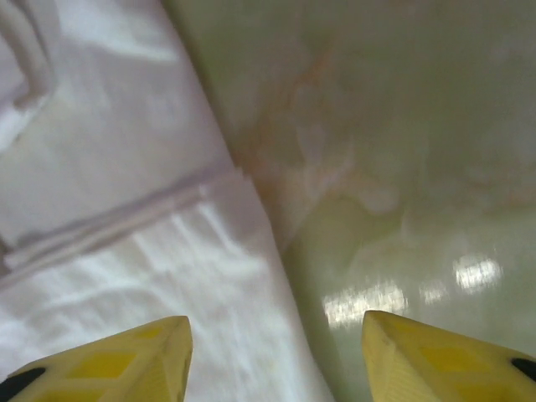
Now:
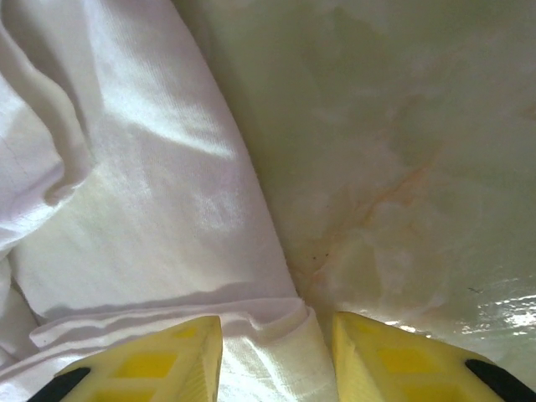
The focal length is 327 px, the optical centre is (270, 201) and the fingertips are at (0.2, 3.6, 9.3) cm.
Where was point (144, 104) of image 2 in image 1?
[98, 16]
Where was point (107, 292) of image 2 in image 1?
[75, 207]
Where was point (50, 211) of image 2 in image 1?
[18, 122]
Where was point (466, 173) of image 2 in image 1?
[357, 54]
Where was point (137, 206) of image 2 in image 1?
[98, 118]
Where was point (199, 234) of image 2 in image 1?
[154, 134]
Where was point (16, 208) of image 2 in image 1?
out of view
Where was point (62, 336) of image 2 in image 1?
[35, 253]
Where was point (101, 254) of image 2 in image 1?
[68, 170]
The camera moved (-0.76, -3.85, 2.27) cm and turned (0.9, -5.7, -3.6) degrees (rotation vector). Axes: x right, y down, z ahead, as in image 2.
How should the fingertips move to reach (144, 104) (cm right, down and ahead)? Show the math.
Same point in image 1: (98, 16)
Lens distortion: small
With the camera's turn undone = (98, 16) rotated by (-0.9, 5.7, 3.6) degrees = (150, 22)
Parallax in y = 22 - 104 = -82 px
Pixels from centre = 22 - 201 = -179 px
Depth = (focal length × move down - pixels from centre × move ahead) / parallax = (327 × (-3.85) - (-179) × 2.27) / (-82) = (-1258.95 - (-406.33)) / (-82) = -852.62 / (-82) = 10.4 cm
Right of the camera = (x - centre x) × depth / focal length = (144 - 270) × 10.4 / 327 = -4.0 cm
Down from the camera = (y - centre y) × depth / focal length = (104 - 201) × 10.4 / 327 = -3.1 cm
Offset = (right, down, depth) - fingertips = (-4.0, -3.1, 10.4) - (0.2, 3.6, 9.3) = (-4.2, -6.7, 1.1) cm
Between the fingers? no
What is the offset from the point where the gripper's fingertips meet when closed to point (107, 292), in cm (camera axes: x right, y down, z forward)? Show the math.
Same point in image 1: (75, 207)
Lens distortion: small
With the camera's turn undone = (75, 207) rotated by (-0.9, 5.7, 3.6) degrees = (117, 201)
Parallax in y = 201 - 292 = -91 px
Pixels from centre = 201 - 201 = 0 px
Depth = (focal length × move down - pixels from centre × move ahead) / parallax = (327 × (-3.85) - 0 × 2.27) / (-91) = (-1258.95 - 0) / (-91) = -1258.95 / (-91) = 13.8 cm
Right of the camera = (x - centre x) × depth / focal length = (107 - 270) × 13.8 / 327 = -6.9 cm
Down from the camera = (y - centre y) × depth / focal length = (292 - 201) × 13.8 / 327 = 3.8 cm
Offset = (right, down, depth) - fingertips = (-6.9, 3.8, 13.8) - (0.2, 3.6, 9.3) = (-7.1, 0.2, 4.5) cm
Between the fingers? no
